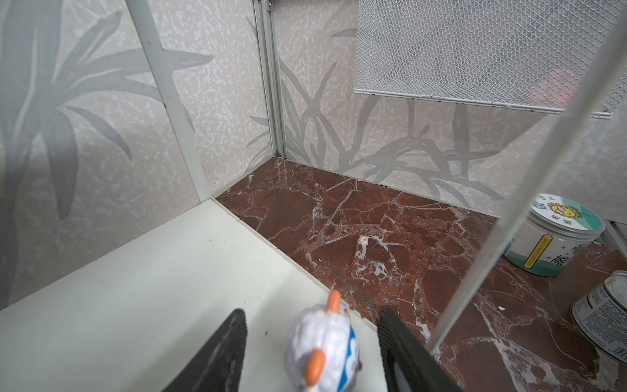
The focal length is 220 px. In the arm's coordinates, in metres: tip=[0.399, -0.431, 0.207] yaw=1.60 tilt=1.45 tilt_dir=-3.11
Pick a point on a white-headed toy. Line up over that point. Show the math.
White-headed toy: at (323, 365)
Where the gripper would land: (310, 322)
Gap right in the picture ≈ 0.004 m
Gap up in the picture ≈ -0.019 m
Picture right, in the arm's axes = (cos(yaw), sin(yaw)) = (cos(1.60), sin(1.60)) = (-0.029, 1.000)
Picture up, in the arm's axes = (-sin(yaw), cos(yaw)) = (-1.000, -0.029)
Move = gap right × picture right + gap up × picture up = 0.004 × (-0.029, 1.000) + (-0.019) × (-1.000, -0.029) = (0.019, 0.005) m
Goal = tip + move = (0.399, -0.431) + (0.019, 0.005) = (0.418, -0.426) m
Length of the move = √(0.019² + 0.005²) = 0.01965 m
Lined up before the move (within 0.02 m)? 0.01965 < 0.02, so yes
